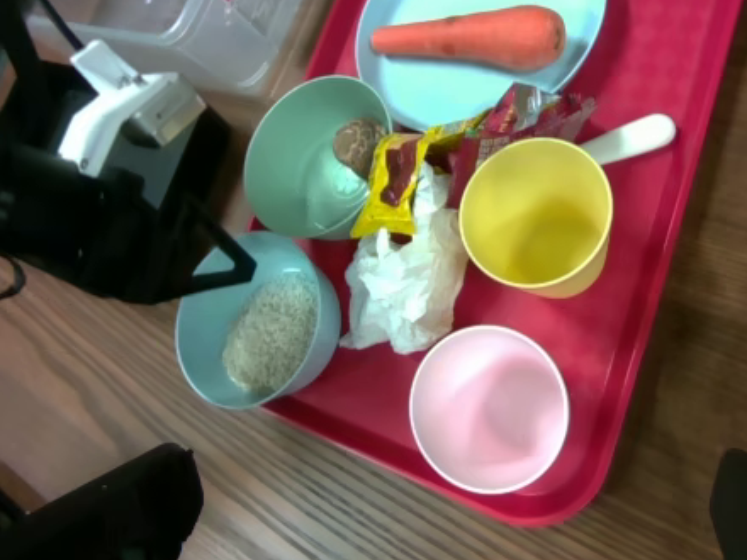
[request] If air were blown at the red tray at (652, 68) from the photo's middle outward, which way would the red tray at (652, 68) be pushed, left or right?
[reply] right
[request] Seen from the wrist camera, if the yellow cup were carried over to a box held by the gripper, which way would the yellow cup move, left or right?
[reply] left
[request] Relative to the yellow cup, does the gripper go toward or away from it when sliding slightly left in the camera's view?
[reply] away from
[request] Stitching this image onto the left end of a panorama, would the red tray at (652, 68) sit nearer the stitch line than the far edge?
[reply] yes
